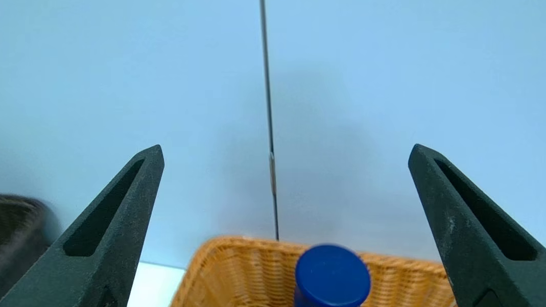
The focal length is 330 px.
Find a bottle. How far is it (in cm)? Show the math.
Pixel: (332, 274)
Opposite edges: (294, 293), (363, 301)
Apparent size = √((363 - 294)² + (301 - 293)²) = 69 px
Real size ≈ 4.5 cm
Distance = focal length · real size / apparent size = 330 · 4.5 / 69 = 21.5 cm
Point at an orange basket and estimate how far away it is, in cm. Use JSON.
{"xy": [232, 302], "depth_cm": 40.1}
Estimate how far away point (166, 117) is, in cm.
32.2
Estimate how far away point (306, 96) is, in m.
0.278
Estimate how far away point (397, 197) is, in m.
0.319
